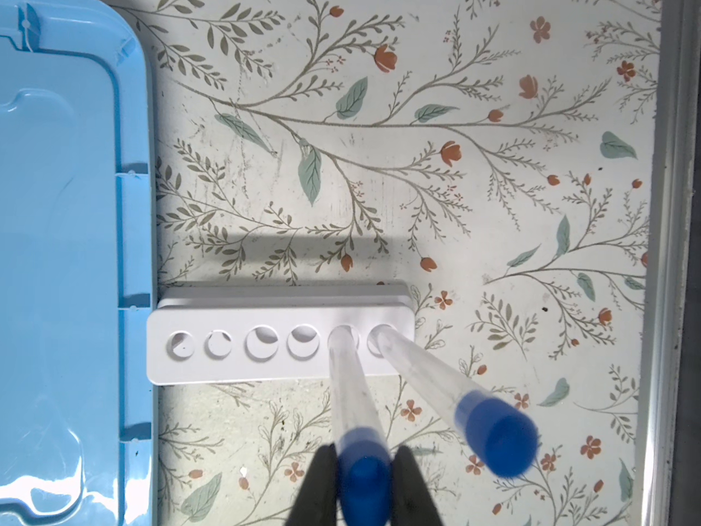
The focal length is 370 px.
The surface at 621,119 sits 27 cm from the camera.
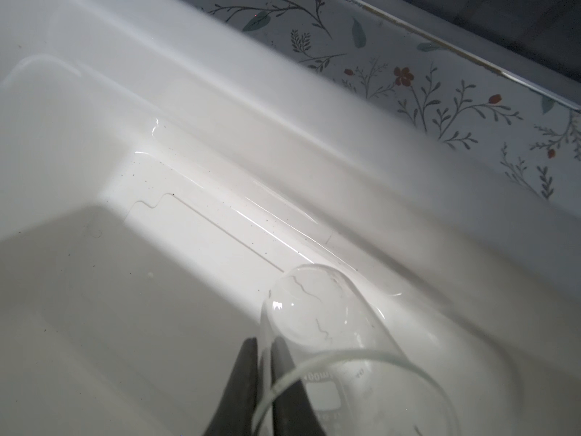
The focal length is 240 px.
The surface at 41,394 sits 20 cm from the camera.
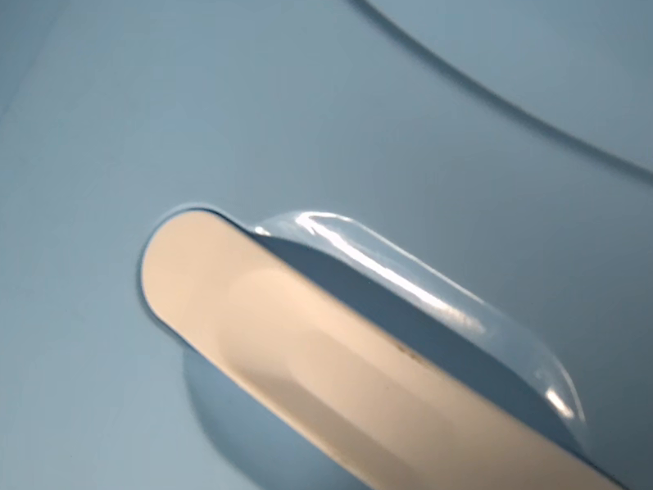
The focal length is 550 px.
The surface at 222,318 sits 12 cm from the camera.
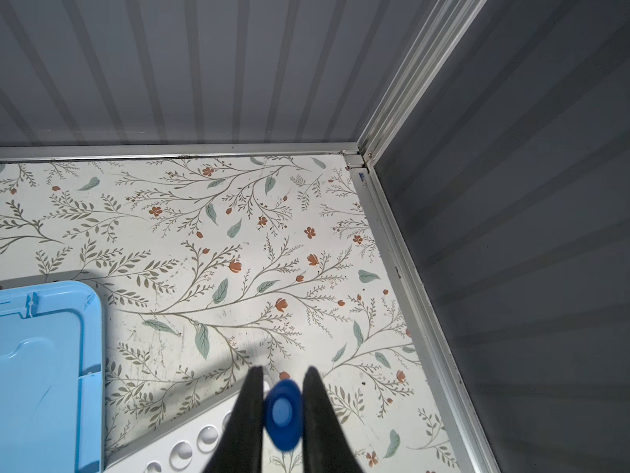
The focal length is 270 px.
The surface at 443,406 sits 36 cm from the camera.
